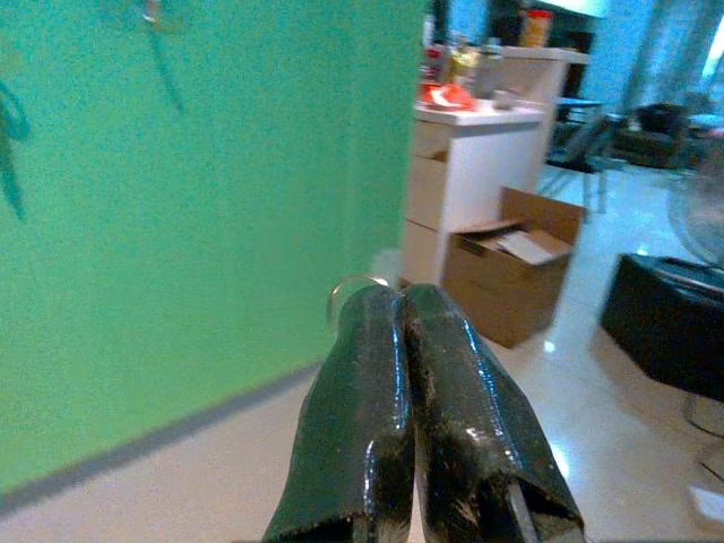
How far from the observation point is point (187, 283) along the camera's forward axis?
0.346 metres

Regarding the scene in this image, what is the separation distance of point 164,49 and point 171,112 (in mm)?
37

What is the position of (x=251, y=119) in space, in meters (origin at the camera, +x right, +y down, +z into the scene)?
(-0.082, -0.112, 0.334)

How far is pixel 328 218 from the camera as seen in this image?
41.6cm

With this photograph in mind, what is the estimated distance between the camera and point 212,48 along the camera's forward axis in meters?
0.298

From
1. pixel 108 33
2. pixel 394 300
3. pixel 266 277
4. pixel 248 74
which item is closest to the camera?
pixel 394 300

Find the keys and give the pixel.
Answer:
[356,287]

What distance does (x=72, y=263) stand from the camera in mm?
286

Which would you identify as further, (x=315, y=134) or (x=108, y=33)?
(x=315, y=134)

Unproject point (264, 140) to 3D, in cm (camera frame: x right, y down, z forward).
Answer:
(-7.5, -10.0, 34.8)

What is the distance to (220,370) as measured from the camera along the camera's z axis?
1.302ft

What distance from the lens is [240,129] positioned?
331mm

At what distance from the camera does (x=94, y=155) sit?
0.273 m

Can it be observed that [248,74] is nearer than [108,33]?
No

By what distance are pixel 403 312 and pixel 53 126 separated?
267 millimetres

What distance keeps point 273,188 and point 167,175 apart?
85mm

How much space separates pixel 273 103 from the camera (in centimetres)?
34.2

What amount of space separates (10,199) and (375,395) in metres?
0.284
